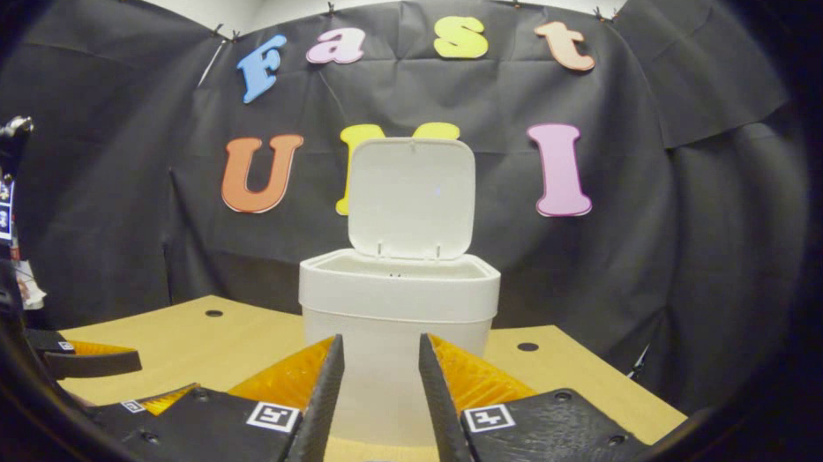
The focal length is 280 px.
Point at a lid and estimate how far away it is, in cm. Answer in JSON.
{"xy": [413, 173], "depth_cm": 41.1}
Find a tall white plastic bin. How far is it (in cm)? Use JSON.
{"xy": [393, 287], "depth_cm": 23.5}
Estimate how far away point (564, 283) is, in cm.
64.6
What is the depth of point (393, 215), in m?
0.42
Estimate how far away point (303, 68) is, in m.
0.89
